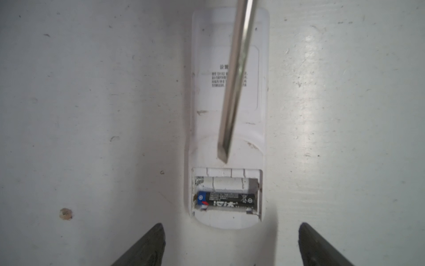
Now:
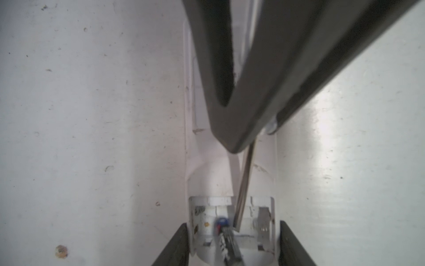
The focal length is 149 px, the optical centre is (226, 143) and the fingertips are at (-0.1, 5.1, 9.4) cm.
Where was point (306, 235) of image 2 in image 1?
[287, 200]
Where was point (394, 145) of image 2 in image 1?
[359, 132]
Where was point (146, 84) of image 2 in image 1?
[152, 61]
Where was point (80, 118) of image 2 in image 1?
[84, 88]
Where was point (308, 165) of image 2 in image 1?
[294, 144]
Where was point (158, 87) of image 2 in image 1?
[165, 65]
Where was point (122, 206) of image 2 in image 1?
[128, 173]
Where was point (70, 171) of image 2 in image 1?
[73, 139]
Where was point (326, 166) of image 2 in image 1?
[307, 146]
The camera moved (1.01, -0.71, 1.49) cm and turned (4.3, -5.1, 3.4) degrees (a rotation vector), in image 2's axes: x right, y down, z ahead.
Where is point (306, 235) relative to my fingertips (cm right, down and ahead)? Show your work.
In image 1: (287, 200)
Lens distortion: small
Without the rotation = (287, 200) rotated by (-4.3, 5.1, -3.4) degrees = (309, 212)
Disparity in y = 212 − 235 = -23 px
Pixels from centre = 212 − 143 = 69 px
Depth = (focal length × move down − pixels from centre × move ahead) ÷ disparity = (149 × (-0.71) − 69 × 1.49) ÷ (-23) = (-105.79 − 102.81) ÷ (-23) = -208.6 ÷ (-23) = 9.1 cm
Right of the camera ≈ 4.8 cm
Down from the camera ≈ 5.2 cm
From the fingertips = (right, down, depth) − fingertips = (4.8, 5.2, 9.1) − (-0.1, 5.1, 9.4) = (4.9, 0.1, -0.3) cm
Between the fingers? maybe
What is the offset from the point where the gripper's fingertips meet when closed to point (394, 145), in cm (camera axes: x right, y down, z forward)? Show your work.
In image 1: (359, 132)
Lens distortion: small
Without the rotation = (359, 132) rotated by (-4.3, 5.1, -3.4) degrees = (384, 134)
Disparity in y = 134 − 145 = -11 px
Pixels from centre = 134 − 143 = -9 px
Depth = (focal length × move down − pixels from centre × move ahead) ÷ disparity = (149 × (-0.71) − (-9) × 1.49) ÷ (-11) = (-105.79 − (-13.41)) ÷ (-11) = -92.38 ÷ (-11) = 8.4 cm
Right of the camera = (x − centre x) × depth ÷ focal length = (394 − 226) × 8.4 ÷ 149 = 9.5 cm
Down from the camera = (y − centre y) × depth ÷ focal length = (145 − 143) × 8.4 ÷ 149 = 0.1 cm
From the fingertips = (right, down, depth) − fingertips = (9.5, 0.1, 8.4) − (-0.1, 5.1, 9.4) = (9.6, -5.0, -1.0) cm
Between the fingers? no
